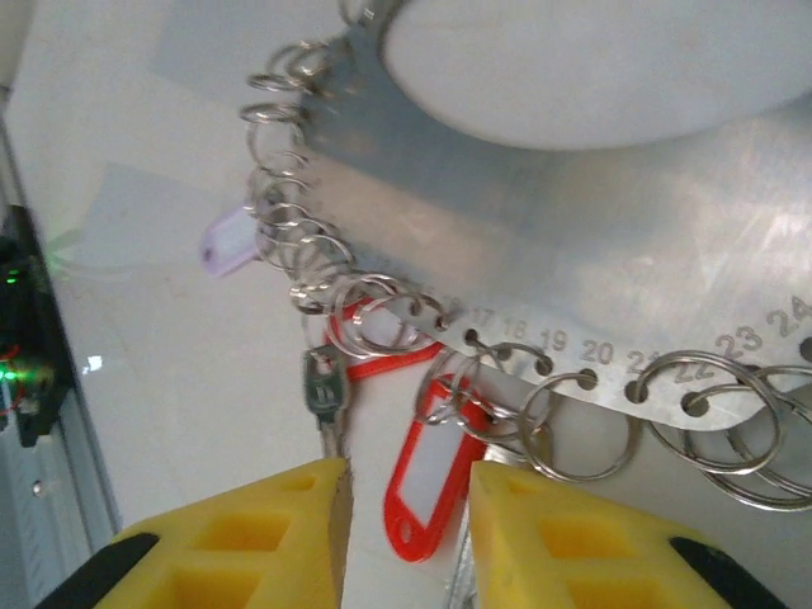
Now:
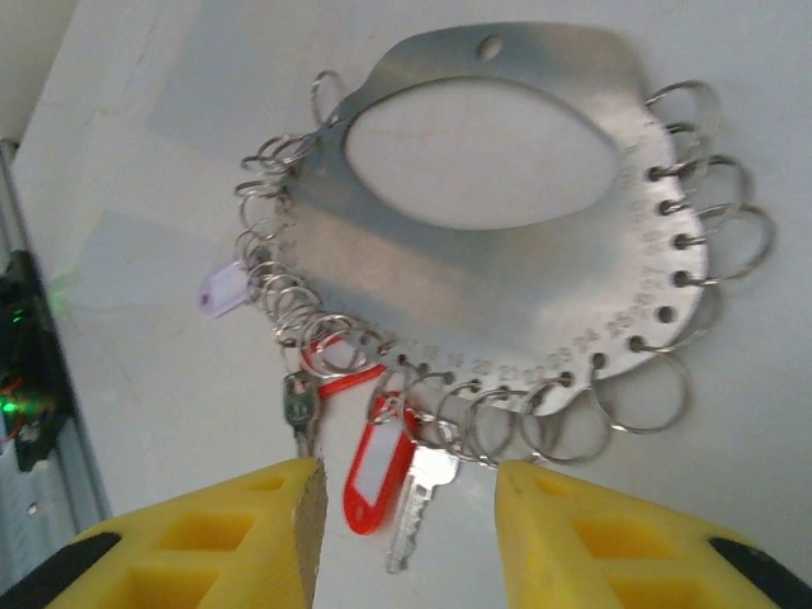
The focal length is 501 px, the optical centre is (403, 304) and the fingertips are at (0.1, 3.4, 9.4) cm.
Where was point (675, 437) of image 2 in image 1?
out of view
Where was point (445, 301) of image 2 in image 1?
[533, 254]
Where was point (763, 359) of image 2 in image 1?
out of view
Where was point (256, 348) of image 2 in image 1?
[271, 314]
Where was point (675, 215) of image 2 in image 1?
out of view
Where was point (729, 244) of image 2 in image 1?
out of view
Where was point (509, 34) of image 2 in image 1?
out of view
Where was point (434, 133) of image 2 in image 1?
[510, 17]
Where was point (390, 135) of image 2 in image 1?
[445, 27]
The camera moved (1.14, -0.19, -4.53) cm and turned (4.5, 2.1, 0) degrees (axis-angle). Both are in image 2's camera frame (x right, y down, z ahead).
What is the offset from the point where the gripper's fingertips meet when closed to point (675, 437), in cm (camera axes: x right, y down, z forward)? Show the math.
Same point in image 1: out of view, so can't triangulate
Estimated depth ≈ 11.7 cm
Right of the camera = (x − centre x) × depth / focal length = (675 − 403) × 11.7 / 501 = 6.4 cm
Down from the camera = (y − centre y) × depth / focal length = (437 − 304) × 11.7 / 501 = 3.1 cm
Offset = (right, down, depth) − fingertips = (6.4, 3.1, 11.7) − (0.1, 3.4, 9.4) = (6.3, -0.3, 2.3) cm
Between the fingers? no
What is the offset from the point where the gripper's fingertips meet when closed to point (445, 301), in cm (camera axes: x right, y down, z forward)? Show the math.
Same point in image 1: (533, 254)
Lens distortion: small
Without the rotation = (533, 254) rotated by (-4.5, -2.1, 0) degrees = (513, 294)
Shift in x = 513 − 445 = 68 px
Pixels from centre = 513 − 403 = 110 px
Depth = (focal length × move right − pixels from centre × move ahead) / shift = (501 × 1.14 − 110 × (-4.53)) / 68 = (571.14 − (-498.3)) / 68 = 1069.44 / 68 = 15.7 cm
Right of the camera = (x − centre x) × depth / focal length = (445 − 403) × 15.7 / 501 = 1.3 cm
Down from the camera = (y − centre y) × depth / focal length = (301 − 304) × 15.7 / 501 = -0.1 cm
Offset = (right, down, depth) − fingertips = (1.3, -0.1, 15.7) − (0.1, 3.4, 9.4) = (1.2, -3.5, 6.3) cm
Between the fingers? no
